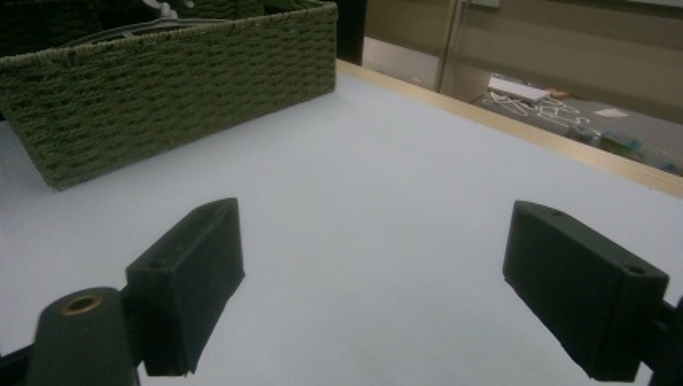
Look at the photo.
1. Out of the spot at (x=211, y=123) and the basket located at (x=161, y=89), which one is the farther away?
the spot at (x=211, y=123)
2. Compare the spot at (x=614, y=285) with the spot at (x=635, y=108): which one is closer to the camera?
the spot at (x=614, y=285)
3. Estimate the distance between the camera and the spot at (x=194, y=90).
384 mm
